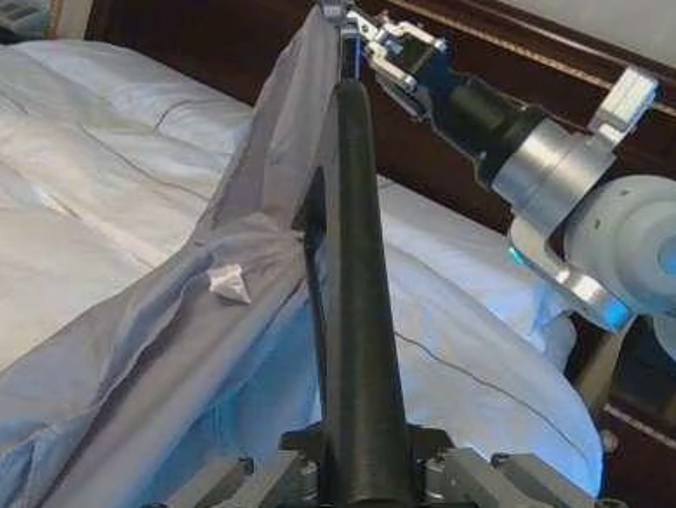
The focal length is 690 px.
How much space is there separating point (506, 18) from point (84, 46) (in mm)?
1193

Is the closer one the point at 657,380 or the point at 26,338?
the point at 26,338

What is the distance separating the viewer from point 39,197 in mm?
1071

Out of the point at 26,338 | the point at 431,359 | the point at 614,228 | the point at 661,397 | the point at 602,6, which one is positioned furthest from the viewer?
the point at 602,6

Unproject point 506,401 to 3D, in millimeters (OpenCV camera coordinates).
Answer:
(233, 204, 943)

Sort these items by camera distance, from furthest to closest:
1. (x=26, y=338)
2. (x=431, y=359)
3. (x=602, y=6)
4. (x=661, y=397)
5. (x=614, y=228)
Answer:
(x=602, y=6) > (x=661, y=397) > (x=431, y=359) > (x=26, y=338) > (x=614, y=228)

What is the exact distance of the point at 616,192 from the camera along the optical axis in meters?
0.440

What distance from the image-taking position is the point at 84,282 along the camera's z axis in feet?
2.856

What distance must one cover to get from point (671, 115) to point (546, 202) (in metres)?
1.394

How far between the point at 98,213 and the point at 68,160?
0.148 m

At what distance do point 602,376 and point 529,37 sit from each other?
2.886ft

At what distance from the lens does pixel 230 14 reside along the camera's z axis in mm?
2109

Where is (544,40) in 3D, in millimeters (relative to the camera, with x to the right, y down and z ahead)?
(516, -530, 1744)

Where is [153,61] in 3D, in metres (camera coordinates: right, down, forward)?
(-0.572, -0.594, 2.137)

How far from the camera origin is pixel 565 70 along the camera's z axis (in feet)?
5.685

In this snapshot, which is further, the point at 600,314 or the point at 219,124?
the point at 219,124

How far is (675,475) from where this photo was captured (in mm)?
1283

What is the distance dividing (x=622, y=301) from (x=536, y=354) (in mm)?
727

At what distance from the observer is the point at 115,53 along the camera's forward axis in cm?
205.1

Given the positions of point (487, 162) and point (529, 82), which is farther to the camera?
point (529, 82)

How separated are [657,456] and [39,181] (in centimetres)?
121.6

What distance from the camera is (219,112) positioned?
1876 millimetres

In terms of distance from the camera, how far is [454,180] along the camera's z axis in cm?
189.5
